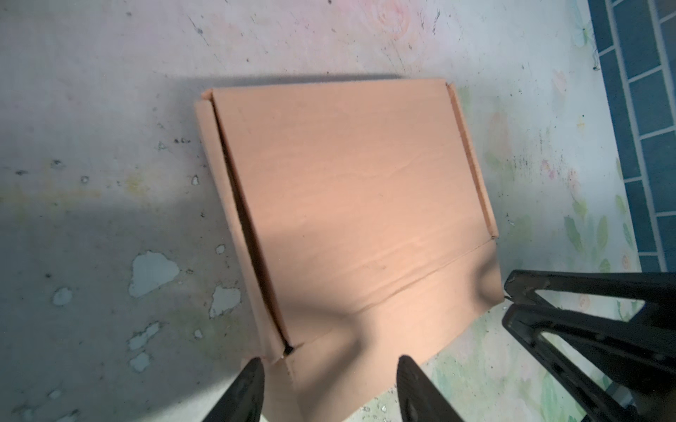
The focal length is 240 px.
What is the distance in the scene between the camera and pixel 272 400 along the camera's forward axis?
0.10 meters

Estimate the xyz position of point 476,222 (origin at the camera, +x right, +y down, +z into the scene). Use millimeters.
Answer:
(94, -4, 151)

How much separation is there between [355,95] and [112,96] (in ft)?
0.39

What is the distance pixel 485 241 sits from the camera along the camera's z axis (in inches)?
6.03

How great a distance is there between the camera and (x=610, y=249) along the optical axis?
1.105 feet

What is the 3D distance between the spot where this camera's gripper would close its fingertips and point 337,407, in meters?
0.02

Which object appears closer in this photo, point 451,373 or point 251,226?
point 251,226

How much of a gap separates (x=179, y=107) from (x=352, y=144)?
9.3 centimetres

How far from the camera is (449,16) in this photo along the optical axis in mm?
228

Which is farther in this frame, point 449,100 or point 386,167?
point 449,100

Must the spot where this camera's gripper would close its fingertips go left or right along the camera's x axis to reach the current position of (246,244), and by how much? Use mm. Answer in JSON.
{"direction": "left", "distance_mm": 32}

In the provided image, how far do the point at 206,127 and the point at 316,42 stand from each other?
0.12 metres

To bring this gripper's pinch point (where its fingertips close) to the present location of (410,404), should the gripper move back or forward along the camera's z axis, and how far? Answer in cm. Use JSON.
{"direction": "back", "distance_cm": 1.7}

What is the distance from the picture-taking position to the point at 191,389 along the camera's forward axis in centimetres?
11.7

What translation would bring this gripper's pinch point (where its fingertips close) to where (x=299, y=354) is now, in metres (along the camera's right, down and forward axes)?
(-0.011, -0.004, 0.003)

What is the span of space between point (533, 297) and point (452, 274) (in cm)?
5.9

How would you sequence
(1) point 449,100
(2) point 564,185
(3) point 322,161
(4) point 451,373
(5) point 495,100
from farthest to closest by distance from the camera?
(2) point 564,185 > (5) point 495,100 > (4) point 451,373 > (1) point 449,100 > (3) point 322,161

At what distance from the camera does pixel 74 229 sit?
104 millimetres

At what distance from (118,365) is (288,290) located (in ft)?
0.28

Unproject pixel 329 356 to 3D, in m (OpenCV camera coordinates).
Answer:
(0.000, 0.051, 0.103)

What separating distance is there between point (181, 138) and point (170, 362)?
0.344 feet

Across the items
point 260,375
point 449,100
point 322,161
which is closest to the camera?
point 260,375

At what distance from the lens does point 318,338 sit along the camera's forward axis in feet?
0.33

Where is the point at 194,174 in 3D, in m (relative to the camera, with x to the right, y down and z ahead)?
(-0.071, -0.028, 0.125)

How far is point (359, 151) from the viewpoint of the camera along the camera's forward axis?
0.12 meters

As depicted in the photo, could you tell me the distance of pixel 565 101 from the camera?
0.32 metres

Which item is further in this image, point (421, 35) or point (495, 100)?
point (495, 100)
